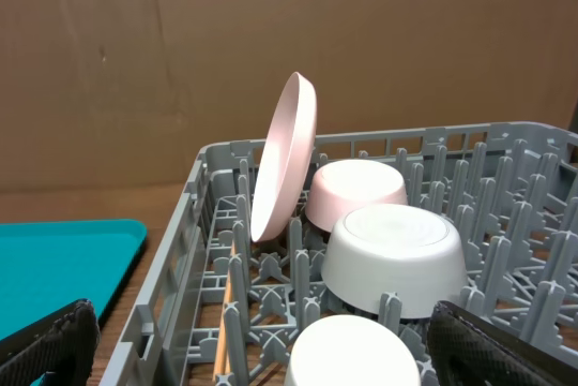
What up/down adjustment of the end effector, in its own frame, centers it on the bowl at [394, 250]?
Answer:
Down by 7.0 cm
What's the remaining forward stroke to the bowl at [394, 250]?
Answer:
Roughly 13.7 cm
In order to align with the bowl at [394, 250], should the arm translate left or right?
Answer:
Right
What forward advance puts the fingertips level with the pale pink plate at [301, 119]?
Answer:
Roughly 22.1 cm
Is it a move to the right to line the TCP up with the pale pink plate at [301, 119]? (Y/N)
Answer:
Y
